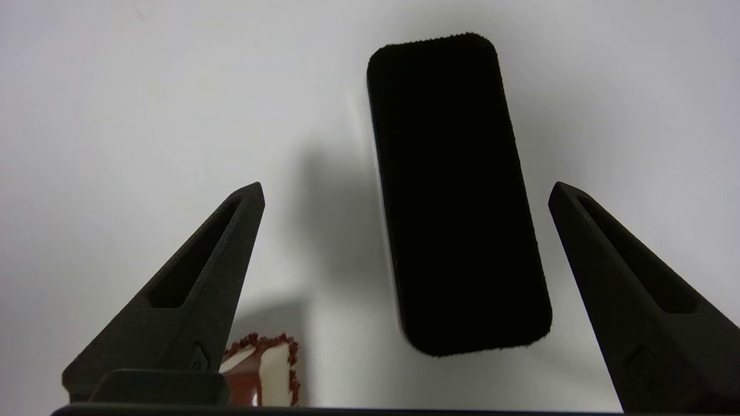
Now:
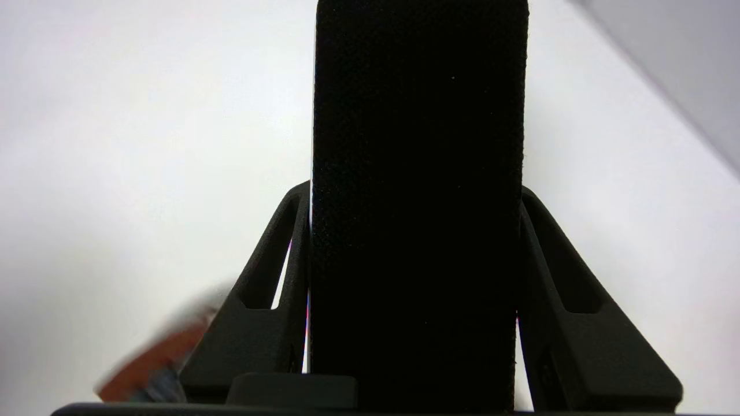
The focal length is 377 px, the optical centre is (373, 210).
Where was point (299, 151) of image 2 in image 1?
hidden
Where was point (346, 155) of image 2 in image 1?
moved
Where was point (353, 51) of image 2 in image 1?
moved
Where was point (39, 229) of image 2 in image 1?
[31, 187]
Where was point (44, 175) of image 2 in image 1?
[42, 111]
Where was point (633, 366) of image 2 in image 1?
on the gripper
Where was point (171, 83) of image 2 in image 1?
out of view
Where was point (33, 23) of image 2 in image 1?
out of view
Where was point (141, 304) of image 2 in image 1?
hidden
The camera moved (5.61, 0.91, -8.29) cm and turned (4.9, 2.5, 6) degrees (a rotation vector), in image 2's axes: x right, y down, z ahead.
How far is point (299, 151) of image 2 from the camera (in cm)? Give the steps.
Same point in image 1: hidden, so can't triangulate
Depth ≈ 27.4 cm
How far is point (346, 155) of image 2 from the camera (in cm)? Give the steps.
Same point in image 1: it moved, so can't triangulate
Depth ≈ 9.6 cm
